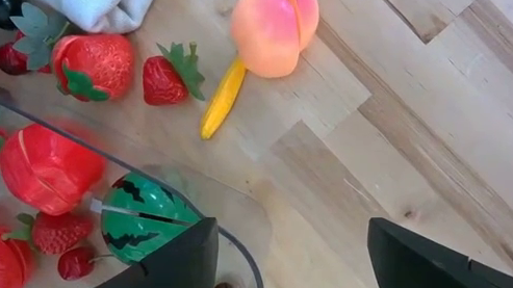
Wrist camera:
Using pixel coordinates with the origin at the top-left corner, does the peach have a smaller x value than the red tomato at (53, 168)?

no

Consider two statements: the red tomato at (53, 168) is to the right of the peach, and the red tomato at (53, 168) is to the left of the peach. Which statement holds, the second claim or the first claim?

the second claim

If you convert top-origin pixel y to y-up coordinates using y' = height - y, which has the smaller y', the red tomato at (53, 168) or the peach?

the red tomato

